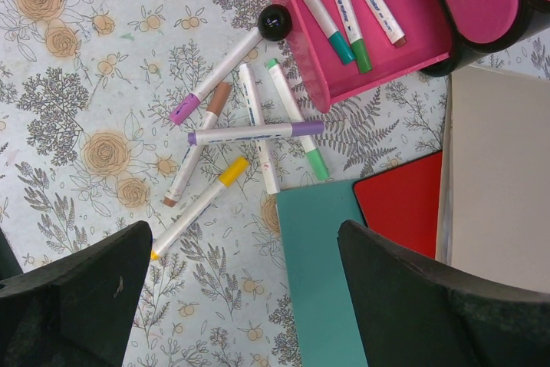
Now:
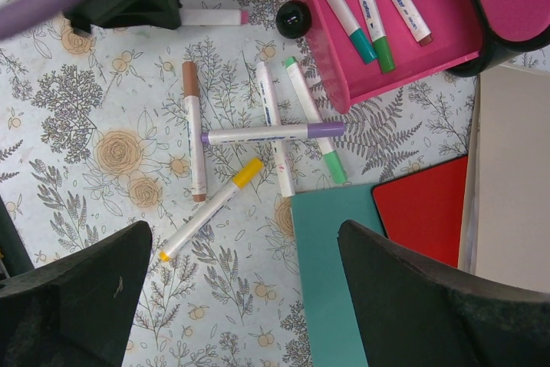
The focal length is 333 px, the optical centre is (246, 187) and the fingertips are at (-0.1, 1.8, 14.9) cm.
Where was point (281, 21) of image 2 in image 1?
[262, 24]
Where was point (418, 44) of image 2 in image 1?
[393, 45]
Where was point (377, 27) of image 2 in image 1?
[354, 29]
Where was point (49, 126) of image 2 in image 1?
[35, 128]
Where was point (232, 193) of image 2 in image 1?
[218, 192]
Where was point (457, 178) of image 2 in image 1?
[433, 172]
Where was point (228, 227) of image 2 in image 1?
[215, 225]
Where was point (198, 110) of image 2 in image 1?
[183, 111]
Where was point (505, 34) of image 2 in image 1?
[471, 37]
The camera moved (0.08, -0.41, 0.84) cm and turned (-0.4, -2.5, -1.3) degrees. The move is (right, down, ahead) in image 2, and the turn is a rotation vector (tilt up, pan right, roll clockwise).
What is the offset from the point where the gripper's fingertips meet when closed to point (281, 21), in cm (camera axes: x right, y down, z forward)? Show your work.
Match in image 1: (262, 24)
Lens distortion: small
With the camera's turn undone = (262, 24) rotated by (0.4, 2.5, 1.3) degrees = (280, 21)
Parallax in x = 280 - 281 = -1 px, too small to triangulate
Depth: about 27.6 cm
Right of the camera = (x - centre x) * depth / focal length = (281 - 246) * 27.6 / 333 = 2.9 cm
Down from the camera = (y - centre y) * depth / focal length = (21 - 187) * 27.6 / 333 = -13.8 cm
Offset = (right, down, depth) - fingertips = (2.9, -13.8, 27.6) - (-0.1, 1.8, 14.9) = (3.0, -15.6, 12.7) cm
If I closed now, would that point be between the fingertips? no
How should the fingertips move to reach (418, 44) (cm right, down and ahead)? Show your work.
Match in image 1: (393, 45)
Lens distortion: small
With the camera's turn undone = (393, 45) rotated by (0.4, 2.5, 1.3) degrees = (415, 43)
Parallax in x = 415 - 418 = -3 px, too small to triangulate
Depth: about 30.3 cm
Right of the camera: about 15.9 cm
Down from the camera: about -13.2 cm
Offset = (right, down, depth) - fingertips = (15.9, -13.2, 30.3) - (-0.1, 1.8, 14.9) = (16.0, -15.0, 15.4) cm
If I closed now, would that point be between the fingertips? no
